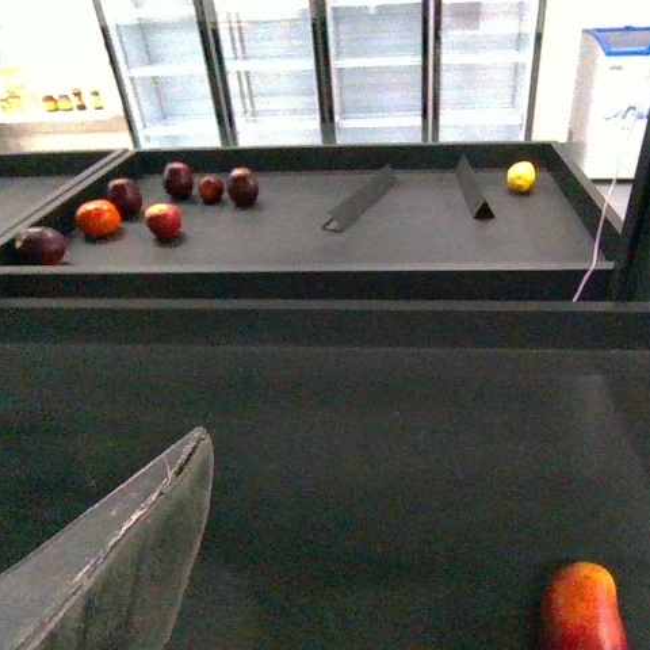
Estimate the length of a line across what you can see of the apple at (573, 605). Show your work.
Real span ≈ 6.0 cm
Opposite edges: (542, 605), (618, 605)
Apparent span = 618 - 542 = 76 px
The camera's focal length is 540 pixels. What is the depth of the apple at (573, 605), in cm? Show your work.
Depth = focal length × real span / apparent span = 540 × 6.0 / 76 = 42.6 cm
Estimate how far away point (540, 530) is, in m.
0.537
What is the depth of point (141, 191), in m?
1.372
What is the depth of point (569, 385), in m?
0.717
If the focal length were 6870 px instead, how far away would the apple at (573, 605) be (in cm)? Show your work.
Depth = focal length × real span / apparent span = 6870 × 6.0 / 76 = 542.4 cm
